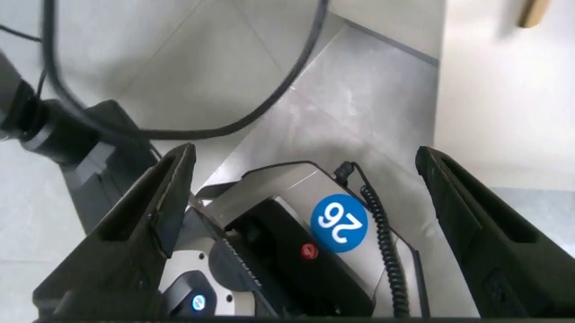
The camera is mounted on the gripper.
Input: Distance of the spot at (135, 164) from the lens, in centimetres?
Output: 43.6
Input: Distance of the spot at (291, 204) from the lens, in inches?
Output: 22.1
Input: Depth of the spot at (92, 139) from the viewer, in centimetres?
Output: 45.4
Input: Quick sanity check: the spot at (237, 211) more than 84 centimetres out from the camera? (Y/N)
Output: N
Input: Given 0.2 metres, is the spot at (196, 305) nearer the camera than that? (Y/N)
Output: N
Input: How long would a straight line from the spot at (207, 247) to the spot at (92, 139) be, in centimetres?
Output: 27.5
